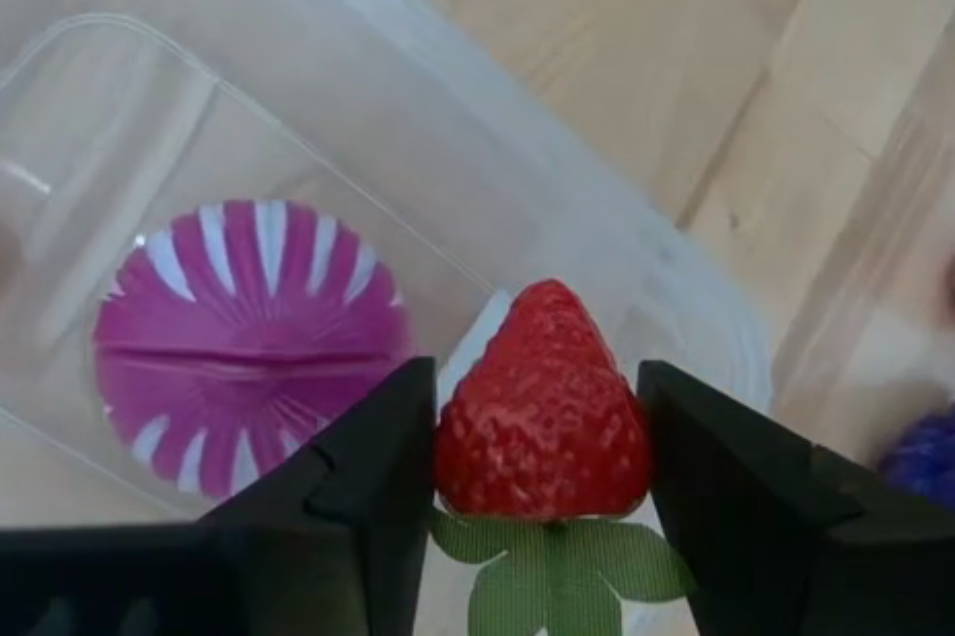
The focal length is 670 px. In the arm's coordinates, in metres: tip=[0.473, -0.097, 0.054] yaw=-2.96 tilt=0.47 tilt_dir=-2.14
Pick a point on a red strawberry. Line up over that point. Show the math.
Red strawberry: at (544, 449)
Where the gripper would land: (548, 396)
Error right in the image ≈ -0.011 m
Error up in the image ≈ -0.003 m
Image right, in the arm's axes = (cos(yaw), sin(yaw)) = (cos(-2.96), sin(-2.96)) = (-0.984, -0.181)
Image up, in the arm's axes = (-sin(yaw), cos(yaw)) = (0.181, -0.984)
Move = error right · image right + error up · image up = -0.011 · (-0.984, -0.181) + (-0.003) · (0.181, -0.984) = (0.010, 0.005) m
New position = tip + move = (0.473, -0.097) + (0.010, 0.005) = (0.483, -0.092) m
Length of the move = √(0.010² + 0.005²) = 0.011 m
Lined up already (within 0.02 m)? 0.011 < 0.02, so yes
